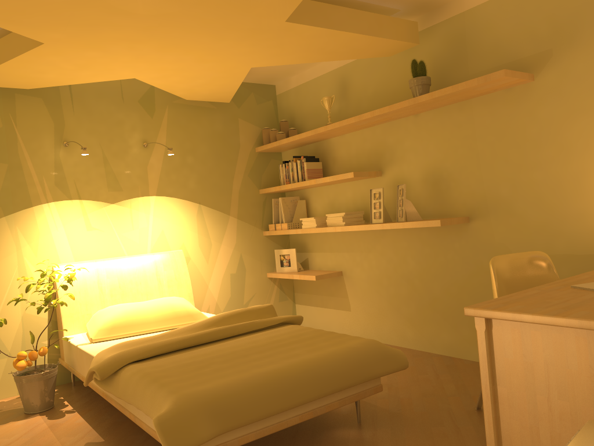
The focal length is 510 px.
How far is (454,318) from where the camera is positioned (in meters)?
3.57

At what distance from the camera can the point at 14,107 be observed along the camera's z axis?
3.72m

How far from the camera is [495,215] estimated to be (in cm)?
326

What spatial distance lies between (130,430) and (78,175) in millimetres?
2037

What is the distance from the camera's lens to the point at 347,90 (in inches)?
168

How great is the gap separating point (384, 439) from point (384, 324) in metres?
1.76

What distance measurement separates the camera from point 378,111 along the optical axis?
3.59 m

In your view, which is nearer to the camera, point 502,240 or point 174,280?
point 502,240

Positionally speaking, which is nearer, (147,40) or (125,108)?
(147,40)

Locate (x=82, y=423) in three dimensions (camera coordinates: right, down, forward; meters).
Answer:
(-1.25, 1.16, 2.98)

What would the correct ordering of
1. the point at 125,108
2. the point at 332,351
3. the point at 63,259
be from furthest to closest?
the point at 125,108 > the point at 63,259 > the point at 332,351

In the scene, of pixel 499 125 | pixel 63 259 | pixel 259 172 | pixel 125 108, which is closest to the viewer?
pixel 499 125

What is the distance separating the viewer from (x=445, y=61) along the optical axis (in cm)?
347

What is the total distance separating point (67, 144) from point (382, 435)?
10.0ft

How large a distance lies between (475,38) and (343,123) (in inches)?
42.8

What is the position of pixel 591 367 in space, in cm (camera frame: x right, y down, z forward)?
(82, 40, 144)

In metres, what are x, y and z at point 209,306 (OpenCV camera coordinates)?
(-0.77, 0.74, 4.56)

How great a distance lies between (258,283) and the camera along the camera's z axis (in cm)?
486

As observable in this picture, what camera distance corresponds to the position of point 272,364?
2.30 m

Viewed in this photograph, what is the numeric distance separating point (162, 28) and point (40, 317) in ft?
7.55

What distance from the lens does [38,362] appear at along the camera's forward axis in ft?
12.3

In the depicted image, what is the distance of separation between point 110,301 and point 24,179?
1.09 m

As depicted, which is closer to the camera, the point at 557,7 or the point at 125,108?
the point at 557,7
